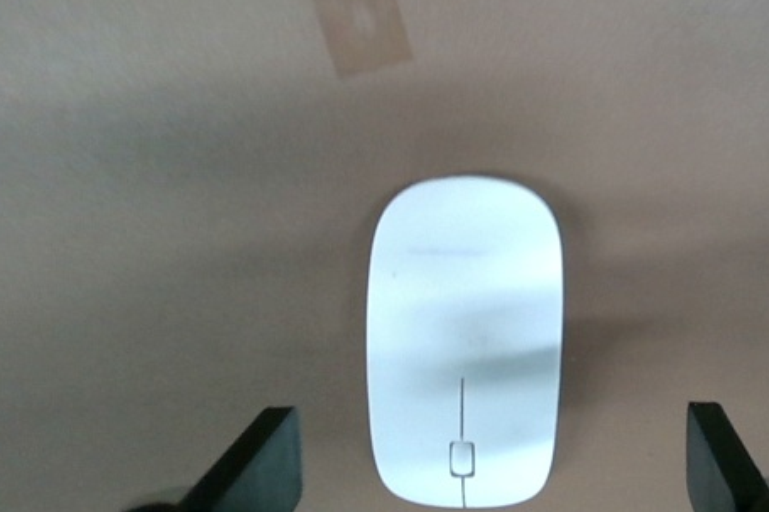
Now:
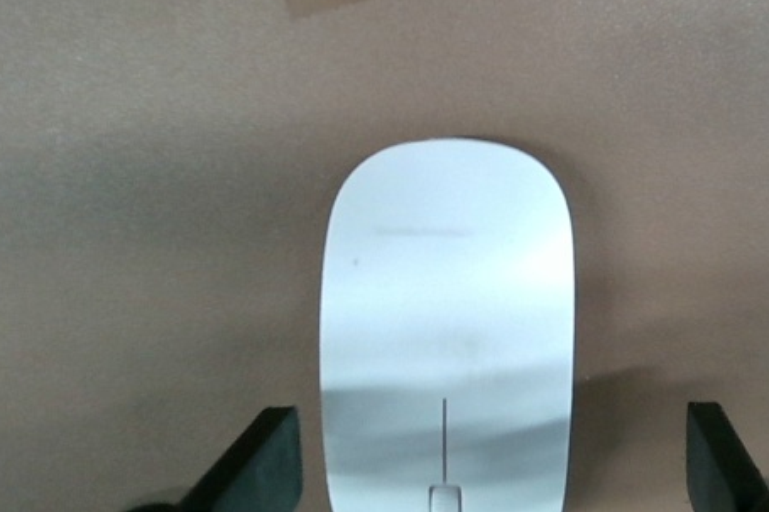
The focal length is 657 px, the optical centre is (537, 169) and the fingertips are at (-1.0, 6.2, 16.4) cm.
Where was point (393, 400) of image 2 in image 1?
[422, 377]
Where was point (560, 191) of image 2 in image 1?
[552, 219]
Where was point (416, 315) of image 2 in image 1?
[441, 314]
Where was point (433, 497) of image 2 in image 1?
[453, 450]
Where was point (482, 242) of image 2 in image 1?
[492, 259]
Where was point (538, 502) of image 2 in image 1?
[534, 454]
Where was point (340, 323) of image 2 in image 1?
[381, 321]
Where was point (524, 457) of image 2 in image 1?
[523, 420]
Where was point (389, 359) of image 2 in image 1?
[420, 347]
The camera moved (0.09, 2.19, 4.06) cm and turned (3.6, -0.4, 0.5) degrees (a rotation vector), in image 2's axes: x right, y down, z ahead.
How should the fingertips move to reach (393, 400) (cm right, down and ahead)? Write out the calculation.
Same point in image 1: (422, 377)
Lens distortion: small
Without the rotation = (422, 377) rotated by (-3.6, 0.4, -0.5) degrees = (426, 424)
Parallax in x = 426 - 393 = 33 px
Pixels from centre = 426 - 537 = -111 px
Depth = (focal length × move right - pixels from centre × move ahead) / parallax = (657 × 0.09 - (-111) × 4.06) / 33 = (59.13 - (-450.66)) / 33 = 509.79 / 33 = 15.4 cm
Right of the camera = (x - centre x) × depth / focal length = (393 - 537) × 15.4 / 657 = -3.4 cm
Down from the camera = (y - centre y) × depth / focal length = (400 - 169) × 15.4 / 657 = 5.4 cm
Offset = (right, down, depth) - fingertips = (-3.4, 5.4, 15.4) - (-1.0, 6.2, 16.4) = (-2.4, -0.8, -1.0) cm
Would closing now pinch that exact spot? maybe
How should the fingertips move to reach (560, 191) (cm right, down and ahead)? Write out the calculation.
Same point in image 1: (552, 219)
Lens distortion: small
Without the rotation = (552, 219) rotated by (-3.6, 0.4, -0.5) degrees = (557, 261)
Parallax in y = 261 - 191 = 70 px
Pixels from centre = 261 - 169 = 92 px
Depth = (focal length × move down - pixels from centre × move ahead) / parallax = (657 × 2.19 - 92 × 4.06) / 70 = (1438.83 - 373.52) / 70 = 1065.31 / 70 = 15.2 cm
Right of the camera = (x - centre x) × depth / focal length = (560 - 537) × 15.2 / 657 = 0.5 cm
Down from the camera = (y - centre y) × depth / focal length = (191 - 169) × 15.2 / 657 = 0.5 cm
Offset = (right, down, depth) - fingertips = (0.5, 0.5, 15.2) - (-1.0, 6.2, 16.4) = (1.5, -5.7, -1.2) cm
Would closing now pinch that exact spot? no
